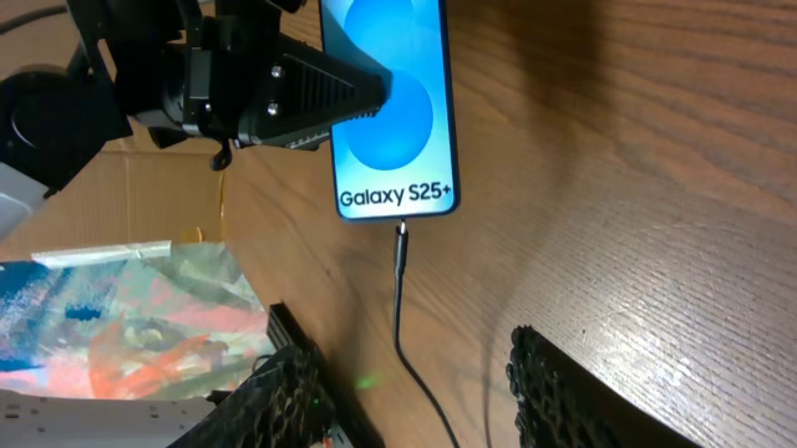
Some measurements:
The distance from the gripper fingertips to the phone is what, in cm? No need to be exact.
about 18 cm
